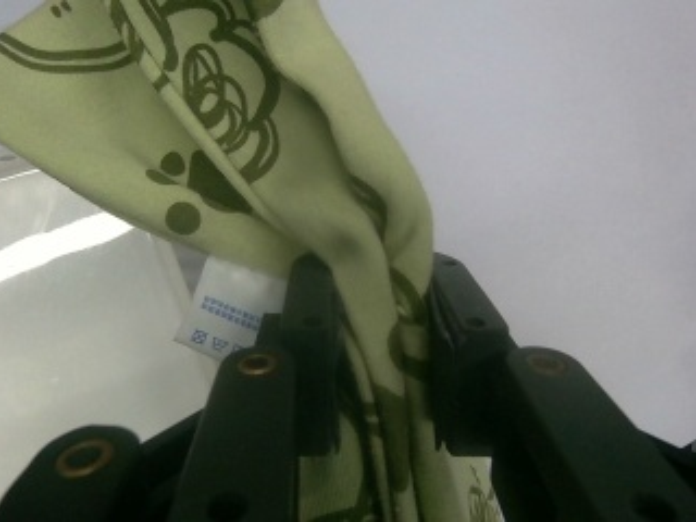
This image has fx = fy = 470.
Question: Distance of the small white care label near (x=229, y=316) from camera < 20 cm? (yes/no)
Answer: yes

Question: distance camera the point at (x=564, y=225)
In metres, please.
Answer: 0.359 m

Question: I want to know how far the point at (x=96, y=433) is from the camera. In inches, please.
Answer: 2.4 in

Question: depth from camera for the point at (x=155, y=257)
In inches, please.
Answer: 10.5 in

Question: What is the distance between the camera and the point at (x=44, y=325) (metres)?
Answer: 0.248 m

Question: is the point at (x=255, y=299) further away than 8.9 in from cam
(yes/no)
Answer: no

